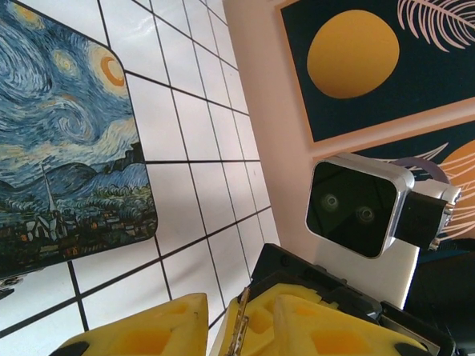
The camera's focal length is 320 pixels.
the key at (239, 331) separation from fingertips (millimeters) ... 30
